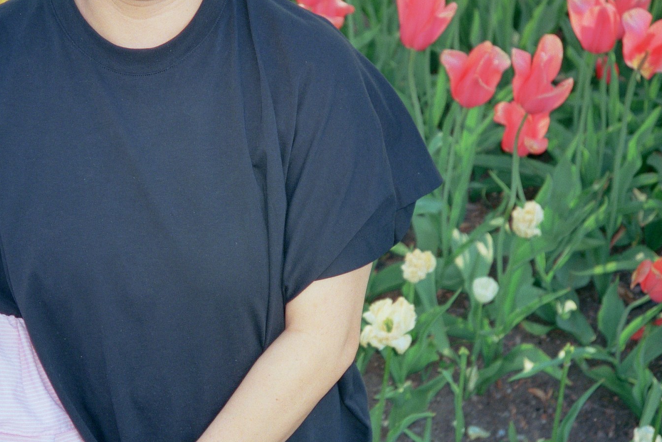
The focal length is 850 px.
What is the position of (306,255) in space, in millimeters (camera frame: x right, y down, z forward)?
(-33, 46, 1119)

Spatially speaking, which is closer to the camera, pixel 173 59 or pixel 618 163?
pixel 173 59

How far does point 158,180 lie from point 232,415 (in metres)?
0.34

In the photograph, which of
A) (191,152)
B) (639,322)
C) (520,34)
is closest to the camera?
(191,152)

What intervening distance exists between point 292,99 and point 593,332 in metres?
1.48

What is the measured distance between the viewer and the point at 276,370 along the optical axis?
1149 millimetres

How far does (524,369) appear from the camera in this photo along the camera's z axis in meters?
2.13

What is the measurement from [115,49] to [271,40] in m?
0.21

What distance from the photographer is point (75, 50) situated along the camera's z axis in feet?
3.69

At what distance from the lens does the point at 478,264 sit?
225 cm

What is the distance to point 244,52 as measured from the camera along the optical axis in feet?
3.73

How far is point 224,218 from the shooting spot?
112cm

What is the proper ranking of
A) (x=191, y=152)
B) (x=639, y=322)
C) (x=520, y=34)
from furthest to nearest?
(x=520, y=34), (x=639, y=322), (x=191, y=152)

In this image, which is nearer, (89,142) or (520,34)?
(89,142)

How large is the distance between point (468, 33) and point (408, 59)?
38 centimetres

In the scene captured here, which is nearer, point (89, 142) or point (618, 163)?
point (89, 142)

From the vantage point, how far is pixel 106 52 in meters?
1.11

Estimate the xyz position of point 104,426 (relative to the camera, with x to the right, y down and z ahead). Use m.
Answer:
(-0.34, 0.31, 1.26)

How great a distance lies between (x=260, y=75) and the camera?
1.11 metres

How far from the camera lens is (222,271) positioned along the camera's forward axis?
1.12m

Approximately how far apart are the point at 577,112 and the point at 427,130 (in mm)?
441

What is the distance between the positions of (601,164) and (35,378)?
1828 mm

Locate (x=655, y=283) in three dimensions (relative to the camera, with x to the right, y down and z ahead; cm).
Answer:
(69, 13, 186)
